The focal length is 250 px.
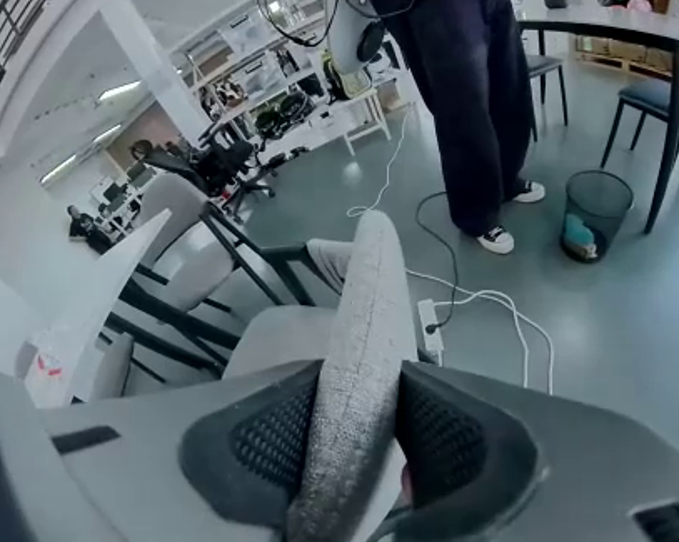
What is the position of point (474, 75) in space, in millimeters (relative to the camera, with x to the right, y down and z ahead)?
(363, -530, 509)

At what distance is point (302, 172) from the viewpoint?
2.23 m

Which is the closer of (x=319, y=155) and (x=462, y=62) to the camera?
(x=462, y=62)

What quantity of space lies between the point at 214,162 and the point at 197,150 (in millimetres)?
308

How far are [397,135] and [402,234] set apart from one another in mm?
1198

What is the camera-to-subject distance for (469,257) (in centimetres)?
97.8

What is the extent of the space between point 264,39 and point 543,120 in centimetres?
242.4

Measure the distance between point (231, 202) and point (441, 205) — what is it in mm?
1954

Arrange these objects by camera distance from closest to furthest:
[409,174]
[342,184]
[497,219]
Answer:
[497,219] < [409,174] < [342,184]

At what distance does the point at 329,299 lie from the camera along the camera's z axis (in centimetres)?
120.9

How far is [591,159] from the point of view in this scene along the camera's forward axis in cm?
89.2

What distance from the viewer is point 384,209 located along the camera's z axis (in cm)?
141.3

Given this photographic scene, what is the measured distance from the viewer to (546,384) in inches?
23.75

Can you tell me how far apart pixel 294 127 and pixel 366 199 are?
54.44 inches

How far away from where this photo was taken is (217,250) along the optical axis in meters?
1.03

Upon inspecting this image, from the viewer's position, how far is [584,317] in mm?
626

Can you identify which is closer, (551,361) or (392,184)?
(551,361)

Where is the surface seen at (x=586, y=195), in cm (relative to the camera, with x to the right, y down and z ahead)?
(84.2, -23.7, 60.7)

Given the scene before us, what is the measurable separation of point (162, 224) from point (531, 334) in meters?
1.15

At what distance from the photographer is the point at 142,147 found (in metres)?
1.70

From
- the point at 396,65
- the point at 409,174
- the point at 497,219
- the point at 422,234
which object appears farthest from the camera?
the point at 396,65

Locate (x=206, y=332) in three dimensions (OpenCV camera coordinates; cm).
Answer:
(-45.2, 21.4, 81.5)

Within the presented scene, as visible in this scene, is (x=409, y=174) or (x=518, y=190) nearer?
(x=518, y=190)
